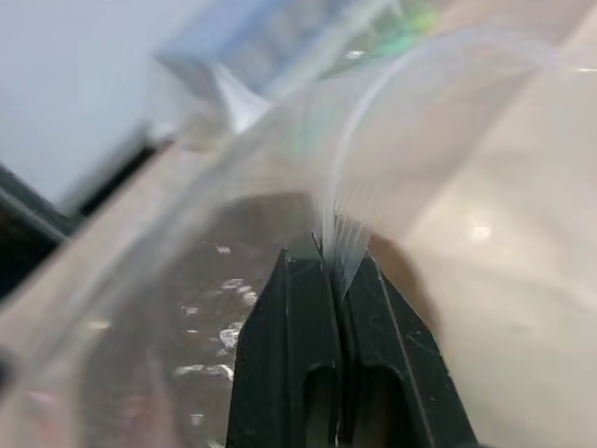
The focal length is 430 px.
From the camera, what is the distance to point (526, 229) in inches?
8.77

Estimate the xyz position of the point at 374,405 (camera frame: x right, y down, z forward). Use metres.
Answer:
(0.012, 0.028, 0.064)

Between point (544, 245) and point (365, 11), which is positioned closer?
point (544, 245)

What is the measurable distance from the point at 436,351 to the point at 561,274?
0.174 m

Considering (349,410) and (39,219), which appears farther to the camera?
(39,219)

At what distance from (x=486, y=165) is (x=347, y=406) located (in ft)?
0.756

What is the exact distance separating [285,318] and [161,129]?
40.1 centimetres

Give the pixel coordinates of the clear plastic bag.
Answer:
[446, 130]

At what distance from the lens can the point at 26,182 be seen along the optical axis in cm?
66.3

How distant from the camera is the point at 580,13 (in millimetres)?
321

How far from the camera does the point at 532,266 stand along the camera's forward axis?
0.211m

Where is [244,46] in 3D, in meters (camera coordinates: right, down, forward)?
(-0.041, -0.134, 0.320)

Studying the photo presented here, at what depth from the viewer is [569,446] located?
0.163 m

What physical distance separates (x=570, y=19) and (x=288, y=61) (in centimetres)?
21.3

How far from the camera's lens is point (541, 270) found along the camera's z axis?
0.685 ft

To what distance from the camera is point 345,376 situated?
0.214ft

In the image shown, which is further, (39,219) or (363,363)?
(39,219)

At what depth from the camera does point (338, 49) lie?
34.7cm
